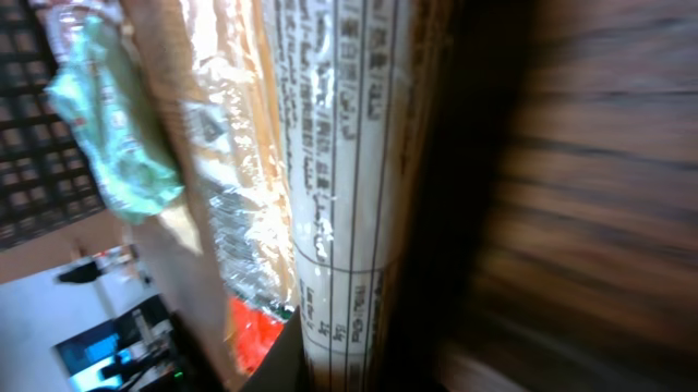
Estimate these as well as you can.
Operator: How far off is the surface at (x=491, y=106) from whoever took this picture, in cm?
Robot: around 6.1 cm
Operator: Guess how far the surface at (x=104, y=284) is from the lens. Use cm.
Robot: around 380.7 cm
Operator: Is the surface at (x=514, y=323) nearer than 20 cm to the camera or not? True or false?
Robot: true
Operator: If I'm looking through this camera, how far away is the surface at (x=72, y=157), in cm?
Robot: around 46.7 cm
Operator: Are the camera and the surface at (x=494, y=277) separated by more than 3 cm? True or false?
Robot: true
